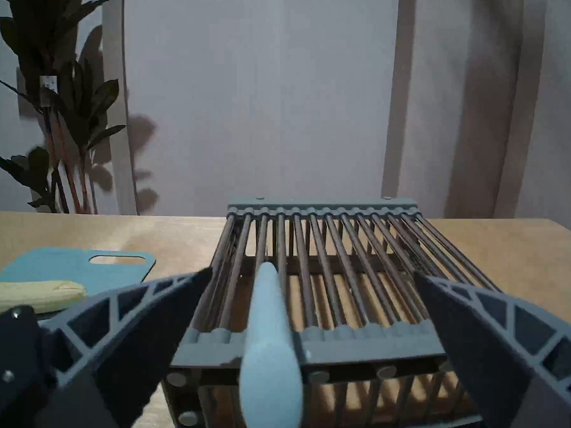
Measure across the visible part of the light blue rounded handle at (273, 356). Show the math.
True size ≈ 1.7 cm
Endpoints: (242, 356), (296, 356)
Apparent size = 296 − 242 = 54 px
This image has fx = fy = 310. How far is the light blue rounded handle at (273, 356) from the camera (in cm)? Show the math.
Distance from the camera = focal length × true size ÷ apparent size = 310 × 1.7 ÷ 54 = 9.8 cm
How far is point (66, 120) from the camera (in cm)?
116.7
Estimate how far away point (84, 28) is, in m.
1.18
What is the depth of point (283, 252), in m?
0.25
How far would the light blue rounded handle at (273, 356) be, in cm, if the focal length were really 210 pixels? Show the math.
Distance from the camera = focal length × true size ÷ apparent size = 210 × 1.7 ÷ 54 = 6.6 cm
